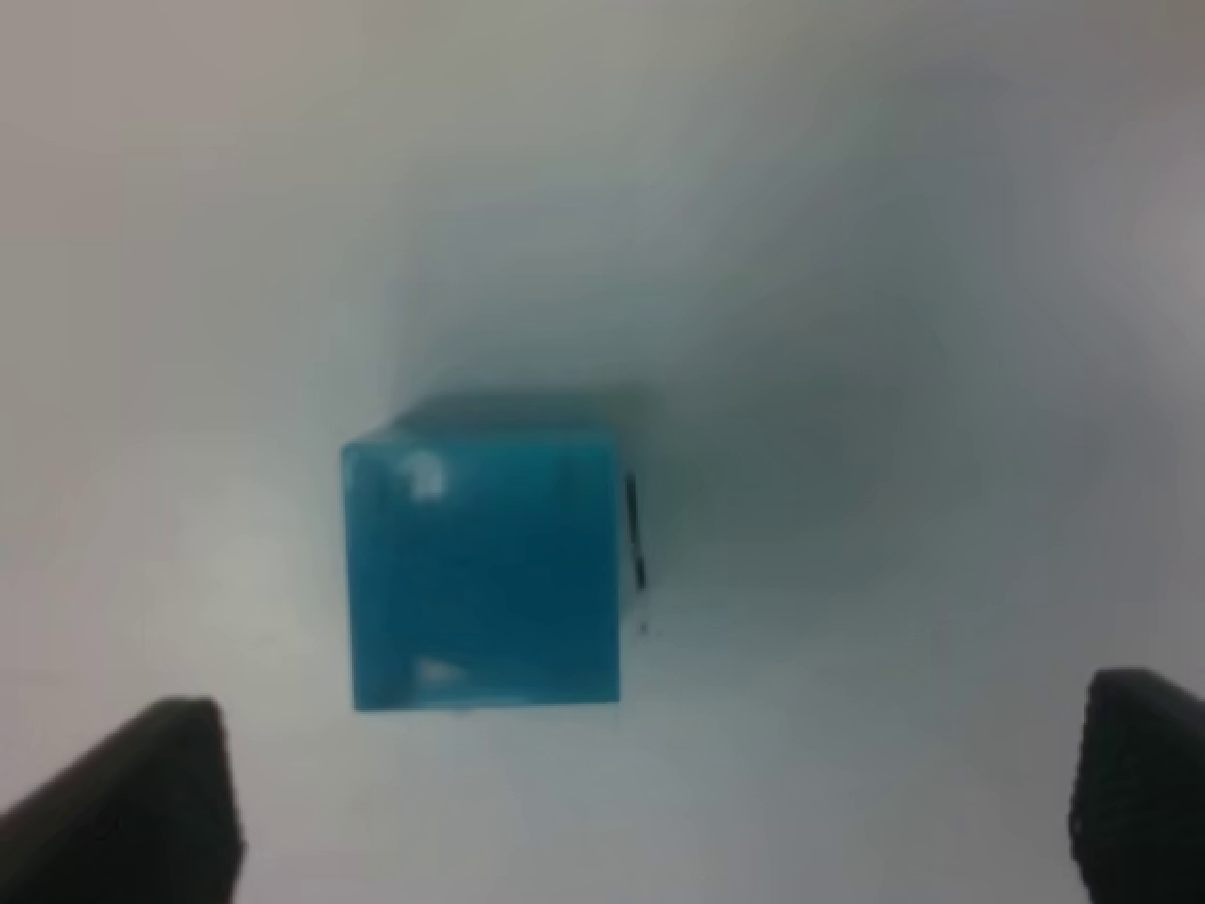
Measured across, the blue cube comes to 4 centimetres.
